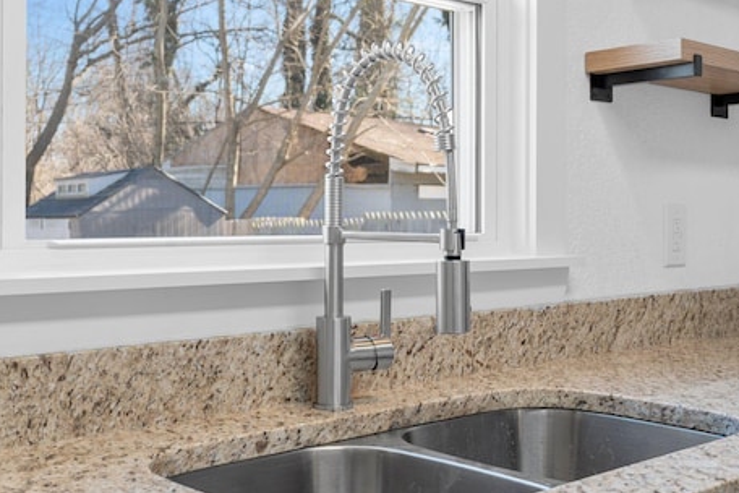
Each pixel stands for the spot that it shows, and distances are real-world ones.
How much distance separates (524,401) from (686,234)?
84 cm

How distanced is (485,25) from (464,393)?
0.69 meters

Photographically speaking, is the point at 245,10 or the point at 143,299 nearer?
the point at 143,299

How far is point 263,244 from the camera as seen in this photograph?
1.46 meters

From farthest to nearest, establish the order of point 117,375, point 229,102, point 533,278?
point 533,278 → point 229,102 → point 117,375

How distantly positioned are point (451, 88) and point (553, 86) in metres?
0.20

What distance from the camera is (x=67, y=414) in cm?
115

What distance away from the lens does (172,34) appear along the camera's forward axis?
1.40m

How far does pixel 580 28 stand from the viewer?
1.91 meters

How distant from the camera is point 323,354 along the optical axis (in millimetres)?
1351

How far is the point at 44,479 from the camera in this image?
1.01 metres

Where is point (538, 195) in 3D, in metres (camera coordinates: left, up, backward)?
(-0.31, 0.09, -1.80)

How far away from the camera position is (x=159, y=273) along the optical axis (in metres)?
1.24

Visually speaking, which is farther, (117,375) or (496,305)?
(496,305)

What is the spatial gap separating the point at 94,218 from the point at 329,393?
15.6 inches

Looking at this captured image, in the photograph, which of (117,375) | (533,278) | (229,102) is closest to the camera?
(117,375)

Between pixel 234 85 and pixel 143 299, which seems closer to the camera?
pixel 143 299

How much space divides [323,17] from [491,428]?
0.70 meters

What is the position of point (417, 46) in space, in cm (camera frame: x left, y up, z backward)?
(-8, 35, -173)

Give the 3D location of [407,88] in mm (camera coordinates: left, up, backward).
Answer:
(-67, 276, -1713)

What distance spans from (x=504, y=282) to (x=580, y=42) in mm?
529

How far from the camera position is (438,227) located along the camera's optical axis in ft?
5.76

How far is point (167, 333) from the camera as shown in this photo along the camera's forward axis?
127cm
